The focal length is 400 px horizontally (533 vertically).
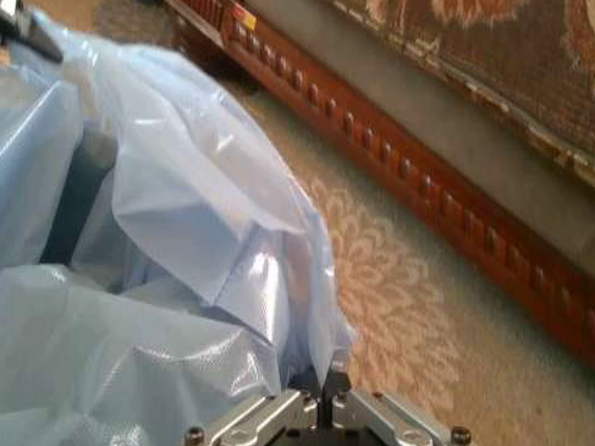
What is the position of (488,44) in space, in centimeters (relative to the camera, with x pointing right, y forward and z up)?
(23.2, 49.7, 16.3)

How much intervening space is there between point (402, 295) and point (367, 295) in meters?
0.071

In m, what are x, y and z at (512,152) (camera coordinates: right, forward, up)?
(0.311, 0.584, 0.076)

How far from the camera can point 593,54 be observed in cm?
44.5

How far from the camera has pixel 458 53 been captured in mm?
519

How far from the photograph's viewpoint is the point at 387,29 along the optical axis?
1.868ft

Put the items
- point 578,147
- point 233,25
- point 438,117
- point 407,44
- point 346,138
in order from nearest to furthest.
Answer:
point 578,147
point 407,44
point 438,117
point 346,138
point 233,25

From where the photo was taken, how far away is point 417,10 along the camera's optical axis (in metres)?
0.535

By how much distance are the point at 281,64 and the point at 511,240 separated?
1.503 ft

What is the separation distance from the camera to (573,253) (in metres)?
0.571

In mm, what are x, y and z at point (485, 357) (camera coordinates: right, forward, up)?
(301, 632, -162)

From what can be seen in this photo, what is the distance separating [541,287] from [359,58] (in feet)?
1.289

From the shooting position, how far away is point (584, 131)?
459mm

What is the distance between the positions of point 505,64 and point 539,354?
400 millimetres

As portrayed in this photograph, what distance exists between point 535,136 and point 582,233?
0.152 metres

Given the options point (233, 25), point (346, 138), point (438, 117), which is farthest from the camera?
point (233, 25)

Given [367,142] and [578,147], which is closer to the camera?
[578,147]

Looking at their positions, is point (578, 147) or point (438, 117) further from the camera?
point (438, 117)

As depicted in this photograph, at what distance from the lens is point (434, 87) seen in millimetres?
626

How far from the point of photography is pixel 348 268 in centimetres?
65.9

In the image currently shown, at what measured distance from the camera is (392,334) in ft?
1.956

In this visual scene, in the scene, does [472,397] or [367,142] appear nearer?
[472,397]

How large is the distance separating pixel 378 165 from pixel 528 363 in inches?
13.80
